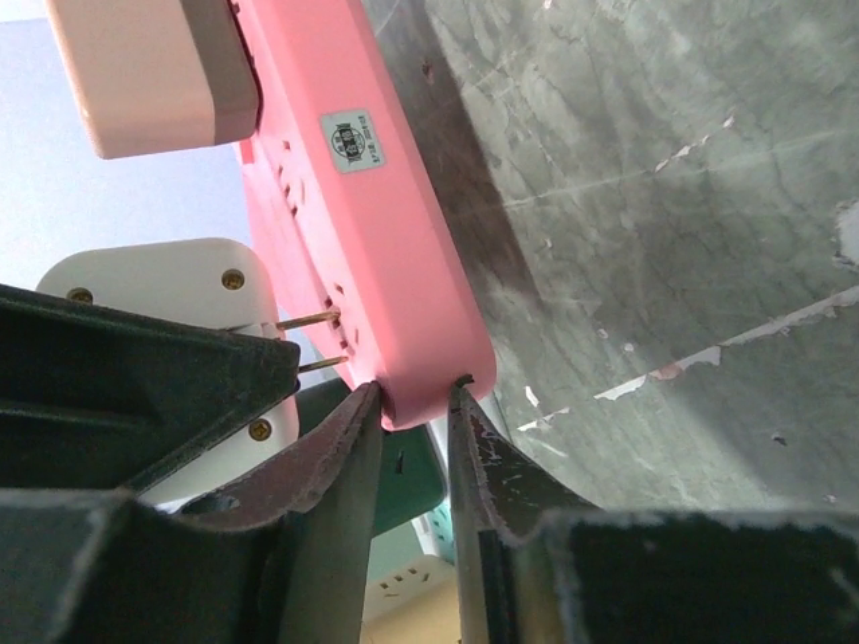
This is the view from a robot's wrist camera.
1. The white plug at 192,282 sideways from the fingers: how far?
6 cm to the left
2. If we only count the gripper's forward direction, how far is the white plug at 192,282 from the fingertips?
2 cm
